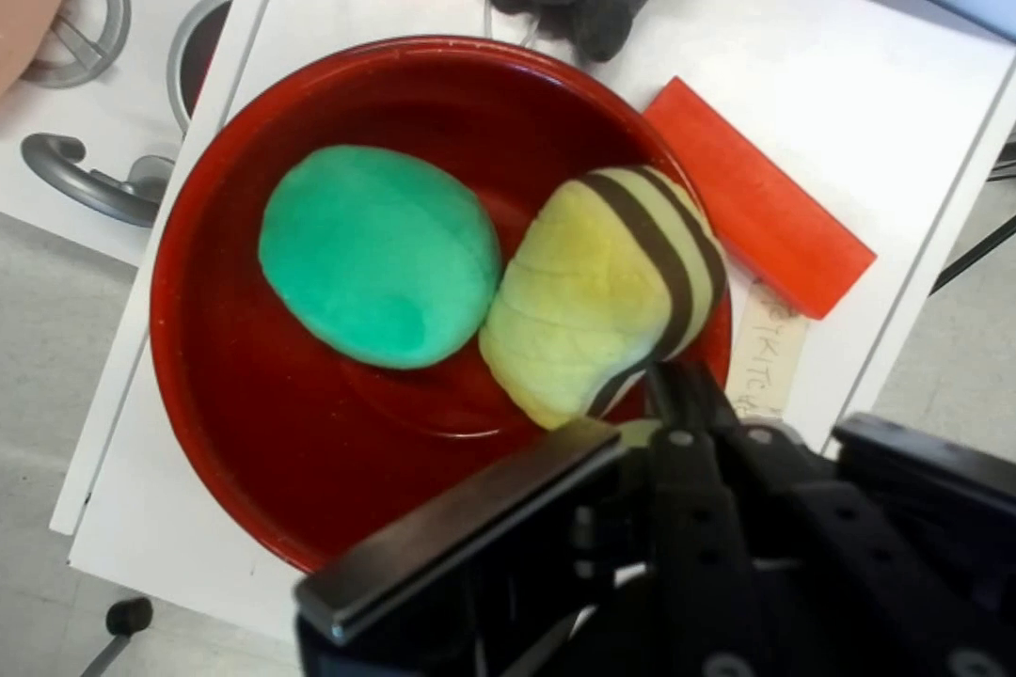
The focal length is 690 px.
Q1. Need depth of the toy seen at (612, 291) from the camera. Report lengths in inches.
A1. It's 6.3 in away.

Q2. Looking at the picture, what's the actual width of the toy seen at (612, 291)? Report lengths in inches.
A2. Best guess: 1.8 in.

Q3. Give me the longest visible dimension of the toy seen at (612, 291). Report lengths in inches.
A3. 2.9 in, roughly.

